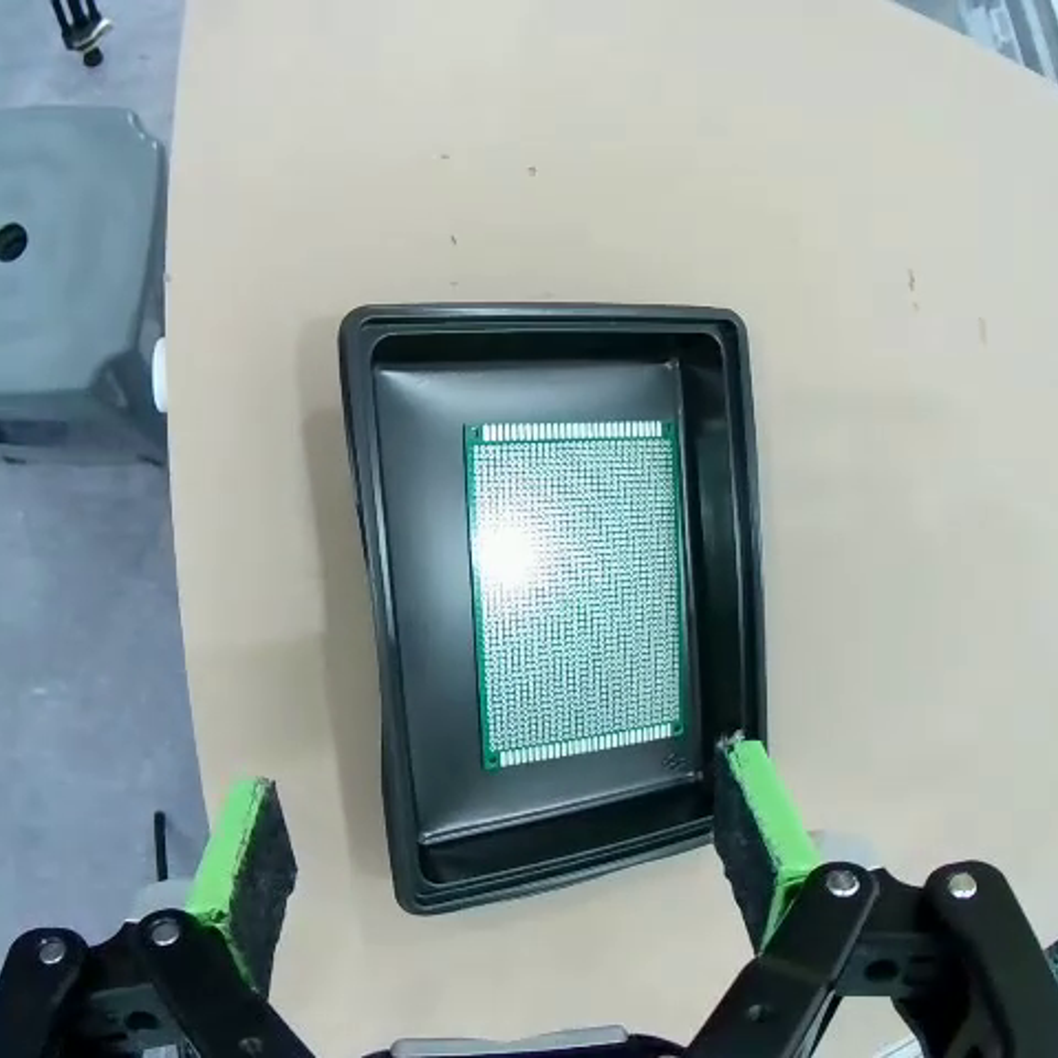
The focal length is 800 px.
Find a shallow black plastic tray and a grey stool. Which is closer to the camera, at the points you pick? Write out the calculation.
Shallow black plastic tray: pixel (479, 836), depth ~ 26.9 cm
Grey stool: pixel (18, 292), depth ~ 59.4 cm
Compare the depths: 26.9 < 59.4
Closer to the camera: shallow black plastic tray
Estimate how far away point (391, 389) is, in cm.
25.8
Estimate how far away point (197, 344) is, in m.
0.238
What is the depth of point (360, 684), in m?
0.260
